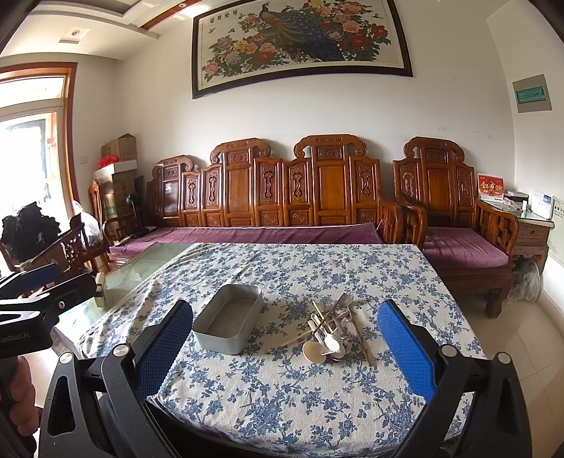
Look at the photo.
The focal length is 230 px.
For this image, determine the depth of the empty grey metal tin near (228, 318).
0.556 m
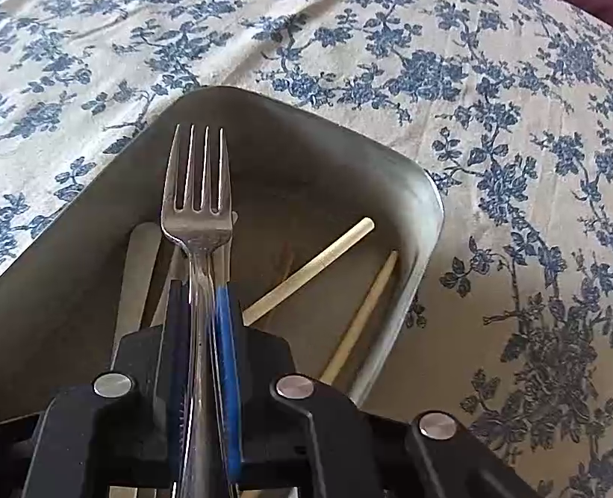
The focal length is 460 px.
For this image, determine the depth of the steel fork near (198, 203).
0.151 m
